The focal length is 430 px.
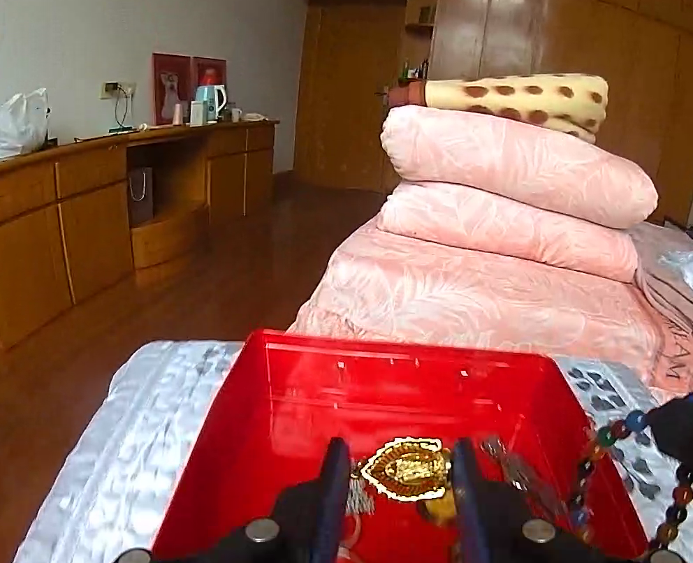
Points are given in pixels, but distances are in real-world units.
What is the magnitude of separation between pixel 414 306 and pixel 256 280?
1219mm

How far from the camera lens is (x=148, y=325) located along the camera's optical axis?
4.772 feet

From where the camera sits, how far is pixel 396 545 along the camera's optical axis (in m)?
0.225

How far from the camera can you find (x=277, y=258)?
7.117 ft

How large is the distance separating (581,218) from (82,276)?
66.11 inches

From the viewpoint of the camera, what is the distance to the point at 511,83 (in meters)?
0.887

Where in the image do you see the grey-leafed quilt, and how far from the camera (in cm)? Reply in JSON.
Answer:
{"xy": [84, 504], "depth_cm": 23.1}

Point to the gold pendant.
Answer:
(407, 470)

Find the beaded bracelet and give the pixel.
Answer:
(682, 483)

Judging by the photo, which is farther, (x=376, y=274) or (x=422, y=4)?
(x=422, y=4)

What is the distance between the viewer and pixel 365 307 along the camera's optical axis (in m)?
0.820

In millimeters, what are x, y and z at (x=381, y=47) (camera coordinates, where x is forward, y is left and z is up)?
(3561, -248, 2186)

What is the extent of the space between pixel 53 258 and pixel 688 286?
6.380 feet

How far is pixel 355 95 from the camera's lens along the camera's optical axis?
12.418ft

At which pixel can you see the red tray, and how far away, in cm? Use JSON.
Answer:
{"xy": [231, 434], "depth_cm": 27.0}

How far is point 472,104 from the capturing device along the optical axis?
2.965 ft

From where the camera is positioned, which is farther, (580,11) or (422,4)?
(422,4)

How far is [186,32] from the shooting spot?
2.290 m

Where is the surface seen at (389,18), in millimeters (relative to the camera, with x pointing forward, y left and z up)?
(3448, -307, 2464)

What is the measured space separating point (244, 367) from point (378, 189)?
151.03 inches

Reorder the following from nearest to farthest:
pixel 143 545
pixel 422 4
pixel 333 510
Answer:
pixel 333 510
pixel 143 545
pixel 422 4
